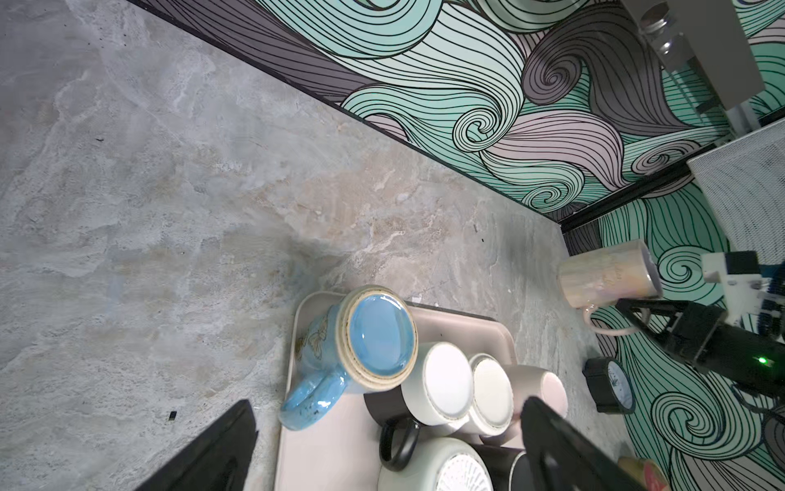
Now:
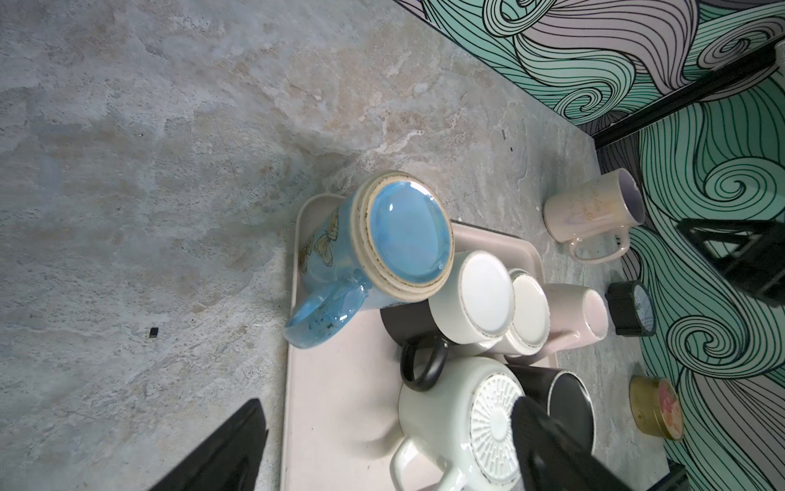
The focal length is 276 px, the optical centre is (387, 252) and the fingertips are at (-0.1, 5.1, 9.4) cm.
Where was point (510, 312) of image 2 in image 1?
[470, 397]
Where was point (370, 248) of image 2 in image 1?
[349, 350]
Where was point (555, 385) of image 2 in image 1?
[515, 465]
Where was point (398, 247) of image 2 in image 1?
[371, 348]
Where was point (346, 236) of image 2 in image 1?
[332, 339]
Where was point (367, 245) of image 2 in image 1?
[346, 347]
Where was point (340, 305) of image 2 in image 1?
[325, 394]
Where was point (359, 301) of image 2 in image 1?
[340, 390]
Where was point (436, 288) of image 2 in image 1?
[401, 379]
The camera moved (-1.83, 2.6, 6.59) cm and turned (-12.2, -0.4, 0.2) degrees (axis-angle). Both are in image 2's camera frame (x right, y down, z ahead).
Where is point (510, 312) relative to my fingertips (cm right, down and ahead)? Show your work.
In image 1: (470, 397)
Lens distortion: small
Corrected for the turn = (470, 397) rotated by (12.2, 0.4, -0.2) degrees = (466, 329)
Parallax in x = 466 − 510 = -44 px
Pixels from centre = 466 − 387 = 79 px
Depth = (focal length × move right − pixels from centre × move ahead) / parallax = (276 × (-1.83) − 79 × 6.59) / (-44) = (-505.08 − 520.61) / (-44) = -1025.69 / (-44) = 23.3 cm
Right of the camera ≈ 10.5 cm
Down from the camera ≈ 4.7 cm
Offset = (right, down, depth) − fingertips = (10.5, 4.7, 23.3) − (-0.1, 5.1, 9.4) = (10.6, -0.4, 13.9) cm
If I closed now, would that point be between the fingertips? no
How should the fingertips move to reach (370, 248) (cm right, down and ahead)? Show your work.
In image 1: (349, 350)
Lens distortion: small, but non-square pixels can throw off triangulation
Depth ≈ 16.0 cm
Right of the camera = (x − centre x) × depth / focal length = (370 − 387) × 16.0 / 276 = -1.0 cm
Down from the camera = (y − centre y) × depth / focal length = (248 − 252) × 16.0 / 276 = -0.2 cm
Offset = (right, down, depth) − fingertips = (-1.0, -0.2, 16.0) − (-0.1, 5.1, 9.4) = (-0.9, -5.3, 6.6) cm
If I closed now, would that point be between the fingertips? no
